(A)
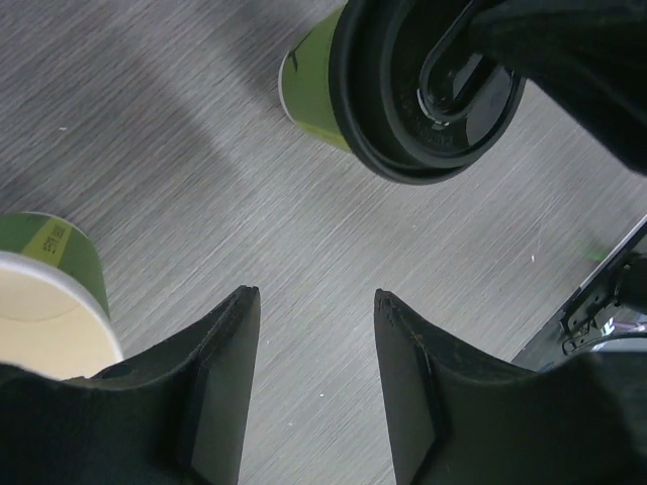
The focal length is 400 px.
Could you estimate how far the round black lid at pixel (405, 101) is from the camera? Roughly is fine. roughly 15 centimeters
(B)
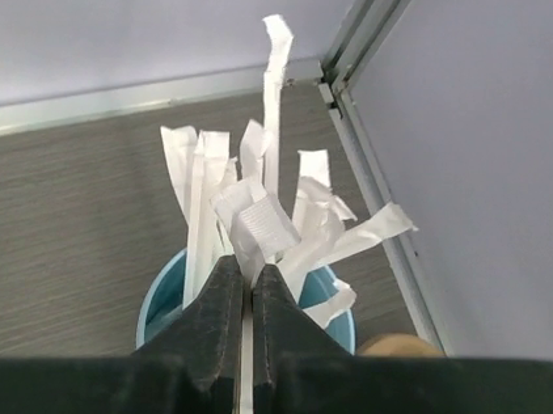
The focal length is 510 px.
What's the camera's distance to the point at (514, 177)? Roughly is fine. roughly 37 centimeters
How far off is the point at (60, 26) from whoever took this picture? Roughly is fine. roughly 37 centimeters
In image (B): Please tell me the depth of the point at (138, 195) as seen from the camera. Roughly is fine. roughly 41 centimeters
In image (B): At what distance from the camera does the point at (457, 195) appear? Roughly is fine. roughly 43 centimeters
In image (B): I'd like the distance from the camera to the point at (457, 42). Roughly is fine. roughly 39 centimeters
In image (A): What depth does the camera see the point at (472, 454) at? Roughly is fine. roughly 6 centimeters
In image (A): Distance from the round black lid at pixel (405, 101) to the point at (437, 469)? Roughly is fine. roughly 12 centimeters
